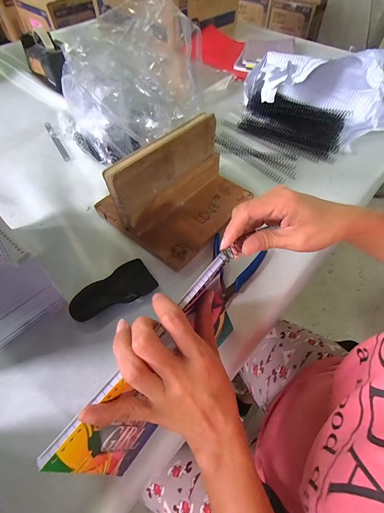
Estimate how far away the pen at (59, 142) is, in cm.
60.2
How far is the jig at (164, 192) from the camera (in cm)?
42.2
